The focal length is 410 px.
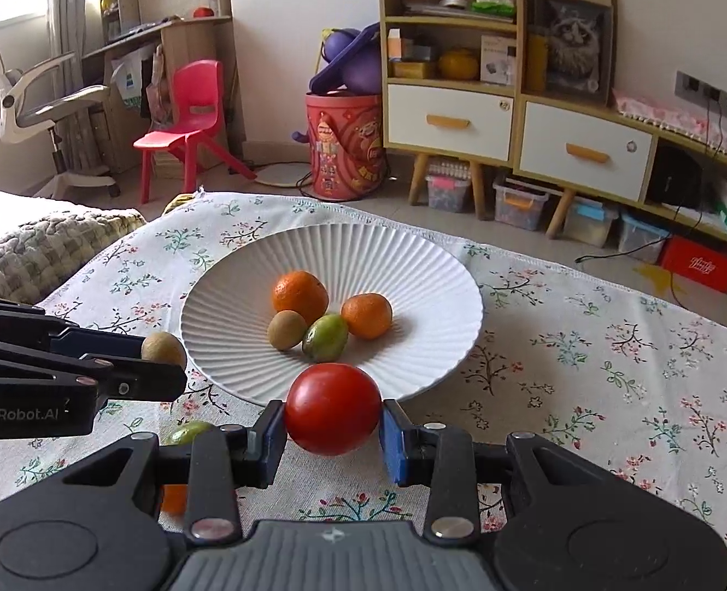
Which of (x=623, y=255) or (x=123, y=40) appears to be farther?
(x=123, y=40)

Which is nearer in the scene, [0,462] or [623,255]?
[0,462]

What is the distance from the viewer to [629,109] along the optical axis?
0.841 m

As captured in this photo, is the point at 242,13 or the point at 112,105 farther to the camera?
the point at 112,105

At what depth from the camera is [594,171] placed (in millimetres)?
920

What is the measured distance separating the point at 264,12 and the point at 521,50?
103.0cm

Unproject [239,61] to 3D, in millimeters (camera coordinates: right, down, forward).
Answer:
(-503, -1001, 1467)

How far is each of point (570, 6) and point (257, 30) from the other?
1165 mm

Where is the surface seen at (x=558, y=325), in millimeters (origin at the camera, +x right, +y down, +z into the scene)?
(167, 24, 319)

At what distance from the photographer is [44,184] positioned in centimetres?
145.4

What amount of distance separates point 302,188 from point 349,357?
121.6cm

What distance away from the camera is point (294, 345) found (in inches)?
10.60

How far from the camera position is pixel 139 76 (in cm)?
141.2

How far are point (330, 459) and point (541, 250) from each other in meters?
1.011

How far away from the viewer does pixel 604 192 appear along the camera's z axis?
94.0cm

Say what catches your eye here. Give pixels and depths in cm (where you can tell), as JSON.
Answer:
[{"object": "white ribbed plate", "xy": [417, 266], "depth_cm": 32.4}, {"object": "red chair", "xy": [188, 123], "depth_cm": 133.3}, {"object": "red tomato", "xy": [334, 408], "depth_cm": 12.4}, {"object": "orange", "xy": [174, 498], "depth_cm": 17.3}, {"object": "knitted cushion", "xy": [35, 249], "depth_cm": 36.1}, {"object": "green fruit", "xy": [188, 433]}]

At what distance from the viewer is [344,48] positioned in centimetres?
103.6

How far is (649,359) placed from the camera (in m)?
0.282
